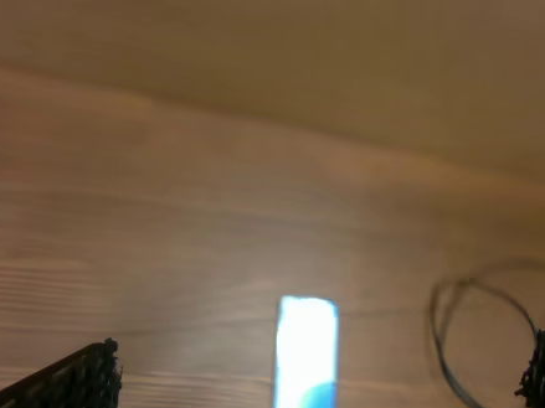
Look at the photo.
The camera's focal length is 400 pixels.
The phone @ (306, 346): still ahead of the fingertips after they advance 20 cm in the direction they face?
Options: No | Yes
Yes
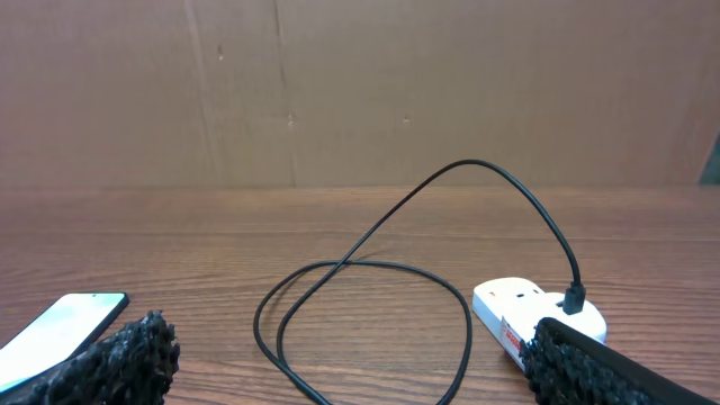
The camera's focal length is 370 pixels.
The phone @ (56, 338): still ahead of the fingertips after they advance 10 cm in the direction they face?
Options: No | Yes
Yes
